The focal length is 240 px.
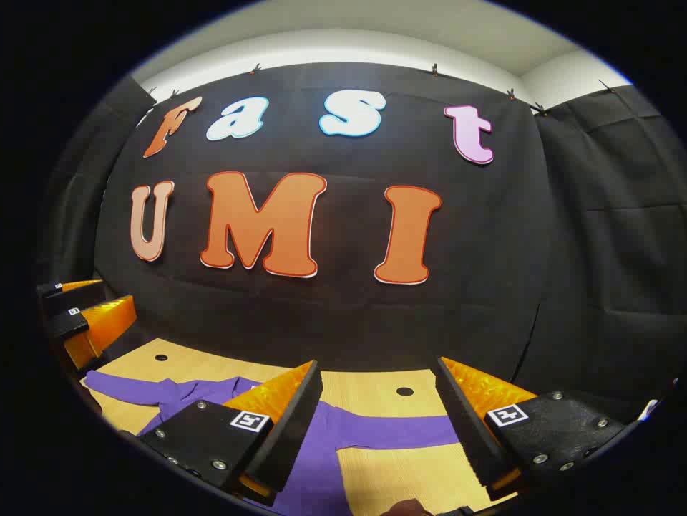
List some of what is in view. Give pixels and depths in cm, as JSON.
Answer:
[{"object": "table", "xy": [369, 383], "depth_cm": 60.6}]

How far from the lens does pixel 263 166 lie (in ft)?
1.804

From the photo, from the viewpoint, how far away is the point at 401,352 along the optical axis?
67.0cm

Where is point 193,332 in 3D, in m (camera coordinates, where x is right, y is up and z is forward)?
(-0.542, -0.286, 0.650)

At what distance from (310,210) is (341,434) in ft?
1.996

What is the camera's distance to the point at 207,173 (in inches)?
21.69

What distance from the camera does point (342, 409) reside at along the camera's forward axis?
0.466 m

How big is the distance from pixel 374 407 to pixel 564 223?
936mm

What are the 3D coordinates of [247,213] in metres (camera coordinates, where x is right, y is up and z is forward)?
(-0.256, 0.133, 0.561)

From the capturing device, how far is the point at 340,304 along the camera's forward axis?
0.623 meters

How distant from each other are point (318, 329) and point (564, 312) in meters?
0.832

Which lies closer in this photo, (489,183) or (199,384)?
(199,384)

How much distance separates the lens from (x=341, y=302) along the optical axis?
621mm

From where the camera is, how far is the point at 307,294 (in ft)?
2.010

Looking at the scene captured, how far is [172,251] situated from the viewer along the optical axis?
1.925 feet

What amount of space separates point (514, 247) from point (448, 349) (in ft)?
1.457

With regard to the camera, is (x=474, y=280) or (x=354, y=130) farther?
(x=474, y=280)
